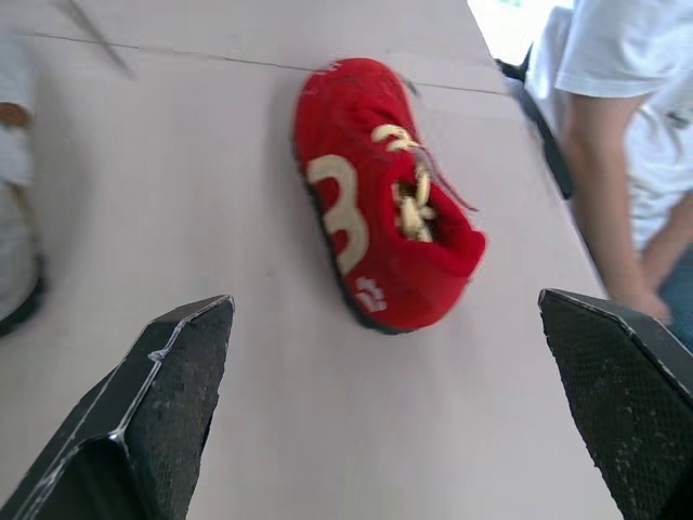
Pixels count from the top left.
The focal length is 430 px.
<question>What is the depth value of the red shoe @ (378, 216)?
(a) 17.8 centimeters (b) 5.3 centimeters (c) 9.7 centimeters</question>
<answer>(a) 17.8 centimeters</answer>
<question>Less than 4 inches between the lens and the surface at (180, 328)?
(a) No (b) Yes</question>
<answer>(b) Yes</answer>
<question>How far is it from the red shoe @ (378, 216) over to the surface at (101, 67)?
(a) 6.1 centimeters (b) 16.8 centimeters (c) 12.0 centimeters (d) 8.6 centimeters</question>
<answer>(b) 16.8 centimeters</answer>
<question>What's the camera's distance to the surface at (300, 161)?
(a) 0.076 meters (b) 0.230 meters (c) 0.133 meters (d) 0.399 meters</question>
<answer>(b) 0.230 meters</answer>
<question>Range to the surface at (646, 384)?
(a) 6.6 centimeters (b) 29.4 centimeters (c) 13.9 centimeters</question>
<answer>(a) 6.6 centimeters</answer>
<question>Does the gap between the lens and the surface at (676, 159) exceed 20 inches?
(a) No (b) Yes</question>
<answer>(b) Yes</answer>
